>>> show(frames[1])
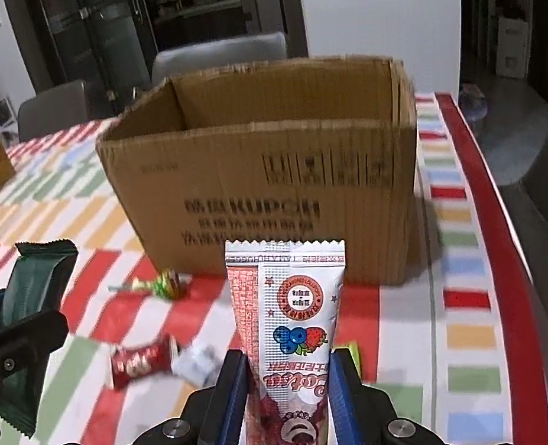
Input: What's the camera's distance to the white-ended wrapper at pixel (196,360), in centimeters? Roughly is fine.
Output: 25 cm
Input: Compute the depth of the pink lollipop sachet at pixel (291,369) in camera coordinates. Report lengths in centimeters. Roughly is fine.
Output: 11 cm
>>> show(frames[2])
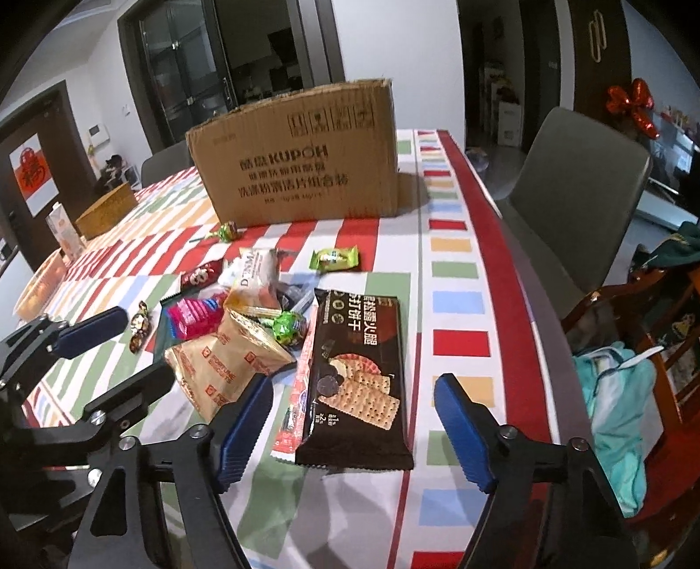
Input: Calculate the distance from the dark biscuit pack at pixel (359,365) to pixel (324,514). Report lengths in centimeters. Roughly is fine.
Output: 9 cm
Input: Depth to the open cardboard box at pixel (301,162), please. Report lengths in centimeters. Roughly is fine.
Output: 25 cm
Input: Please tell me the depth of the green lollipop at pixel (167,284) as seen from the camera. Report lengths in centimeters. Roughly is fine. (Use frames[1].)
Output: 31 cm
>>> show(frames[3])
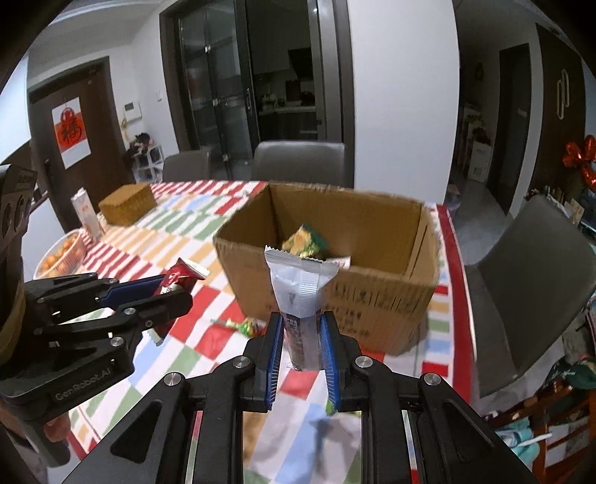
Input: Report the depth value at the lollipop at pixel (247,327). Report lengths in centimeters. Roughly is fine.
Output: 29 cm
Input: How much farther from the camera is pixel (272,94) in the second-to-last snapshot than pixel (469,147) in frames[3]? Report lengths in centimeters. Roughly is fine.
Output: 60 cm
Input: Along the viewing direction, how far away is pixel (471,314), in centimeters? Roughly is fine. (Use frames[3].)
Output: 28 cm
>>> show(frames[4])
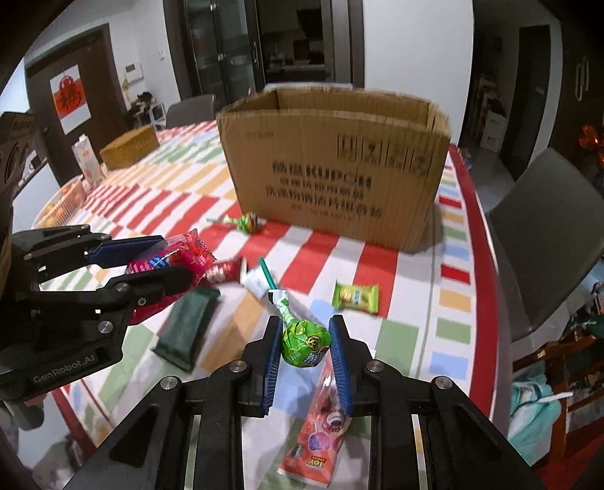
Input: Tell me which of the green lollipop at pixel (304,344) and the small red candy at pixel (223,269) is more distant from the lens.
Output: the small red candy
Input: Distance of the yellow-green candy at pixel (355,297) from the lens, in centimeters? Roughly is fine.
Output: 21 cm
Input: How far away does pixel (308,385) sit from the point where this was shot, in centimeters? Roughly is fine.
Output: 17 cm
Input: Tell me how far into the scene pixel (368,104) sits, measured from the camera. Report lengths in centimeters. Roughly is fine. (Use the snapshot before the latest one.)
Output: 102 cm
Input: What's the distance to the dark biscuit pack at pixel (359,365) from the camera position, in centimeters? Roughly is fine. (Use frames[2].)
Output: 15 cm
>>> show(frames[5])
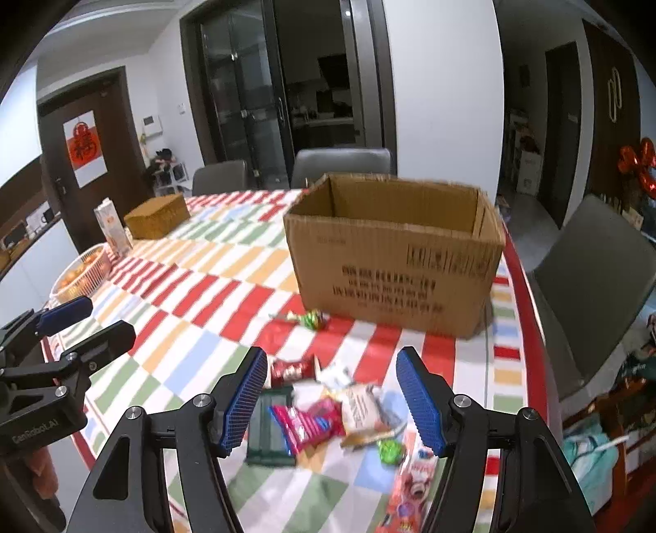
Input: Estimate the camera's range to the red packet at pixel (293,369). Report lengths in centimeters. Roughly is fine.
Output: 26 cm
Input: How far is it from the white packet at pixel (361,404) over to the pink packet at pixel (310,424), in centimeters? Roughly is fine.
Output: 5 cm
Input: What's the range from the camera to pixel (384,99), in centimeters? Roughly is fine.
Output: 106 cm
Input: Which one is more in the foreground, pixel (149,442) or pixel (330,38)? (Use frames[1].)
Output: pixel (149,442)
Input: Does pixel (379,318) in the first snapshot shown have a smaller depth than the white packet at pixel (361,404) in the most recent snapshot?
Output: no
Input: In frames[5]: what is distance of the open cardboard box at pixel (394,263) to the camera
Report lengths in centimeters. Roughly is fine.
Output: 24 cm
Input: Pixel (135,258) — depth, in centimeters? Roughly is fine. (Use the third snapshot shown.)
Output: 47 cm
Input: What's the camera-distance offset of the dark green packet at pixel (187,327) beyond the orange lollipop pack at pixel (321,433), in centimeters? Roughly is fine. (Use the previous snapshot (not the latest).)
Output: 6 cm
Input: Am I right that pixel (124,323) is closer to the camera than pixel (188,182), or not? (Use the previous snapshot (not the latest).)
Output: yes
